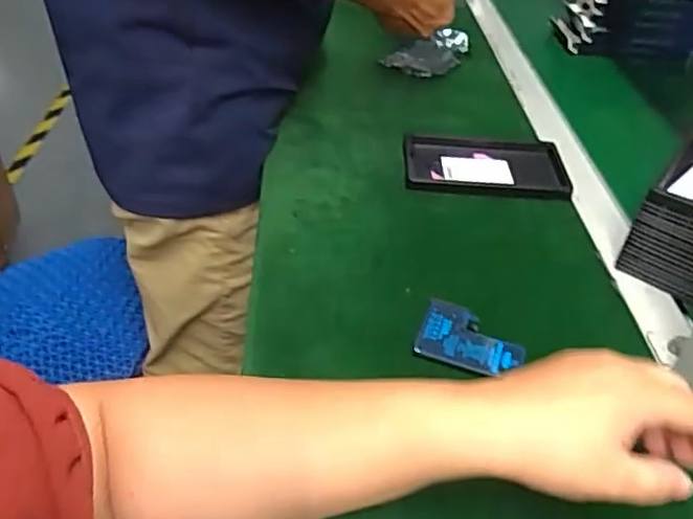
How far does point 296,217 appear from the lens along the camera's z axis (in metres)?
0.570

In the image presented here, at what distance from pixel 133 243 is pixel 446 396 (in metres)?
0.482

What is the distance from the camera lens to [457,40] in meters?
0.891

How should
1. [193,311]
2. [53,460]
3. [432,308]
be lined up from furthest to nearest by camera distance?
[193,311] > [432,308] > [53,460]

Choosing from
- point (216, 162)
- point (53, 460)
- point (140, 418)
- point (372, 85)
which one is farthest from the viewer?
point (372, 85)

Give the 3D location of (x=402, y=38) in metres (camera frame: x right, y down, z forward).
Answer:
(0.078, -0.309, 0.886)

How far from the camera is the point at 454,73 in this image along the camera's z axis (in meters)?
0.838

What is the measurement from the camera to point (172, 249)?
70.4 centimetres

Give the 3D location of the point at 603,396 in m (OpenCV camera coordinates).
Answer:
(0.123, 0.065, 0.303)

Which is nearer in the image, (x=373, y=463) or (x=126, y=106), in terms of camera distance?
(x=373, y=463)

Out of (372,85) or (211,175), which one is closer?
(211,175)

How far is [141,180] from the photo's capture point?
62.9cm

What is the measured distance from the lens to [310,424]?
0.319m

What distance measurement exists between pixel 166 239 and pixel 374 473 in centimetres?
45.4

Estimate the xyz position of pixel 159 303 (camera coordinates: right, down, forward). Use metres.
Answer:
(-0.216, 0.051, 0.733)

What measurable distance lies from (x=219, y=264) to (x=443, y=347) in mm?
329

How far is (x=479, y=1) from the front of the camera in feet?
3.496

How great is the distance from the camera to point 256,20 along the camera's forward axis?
58.2 centimetres

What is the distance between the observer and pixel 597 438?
29.5 centimetres

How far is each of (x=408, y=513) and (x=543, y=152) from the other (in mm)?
446

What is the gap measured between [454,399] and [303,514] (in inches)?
3.79

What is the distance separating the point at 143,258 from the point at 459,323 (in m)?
0.398

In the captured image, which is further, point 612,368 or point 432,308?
point 432,308
